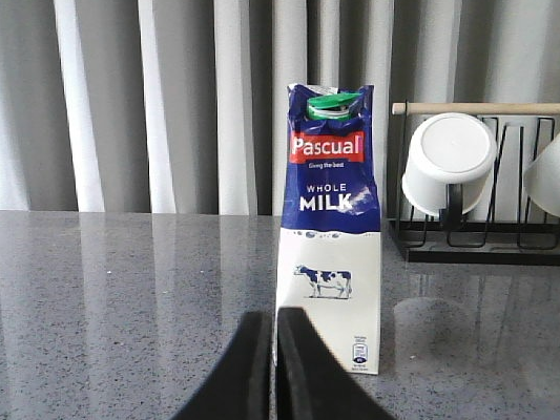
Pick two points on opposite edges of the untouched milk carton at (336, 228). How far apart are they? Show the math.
Physical span ≈ 6.6 cm
Opposite edges: (280, 228), (379, 229)
Span in the image = √((379 - 280)² + (229 - 228)²) = 99 px
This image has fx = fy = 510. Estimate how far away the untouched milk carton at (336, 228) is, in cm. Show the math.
Distance = focal length × physical span / span in the image = 510 × 6.6 / 99 = 34.0 cm
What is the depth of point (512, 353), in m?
0.406
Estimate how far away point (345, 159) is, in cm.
34.2
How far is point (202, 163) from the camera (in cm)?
82.0
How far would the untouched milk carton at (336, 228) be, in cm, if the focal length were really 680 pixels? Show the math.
Distance = focal length × physical span / span in the image = 680 × 6.6 / 99 = 45.3 cm
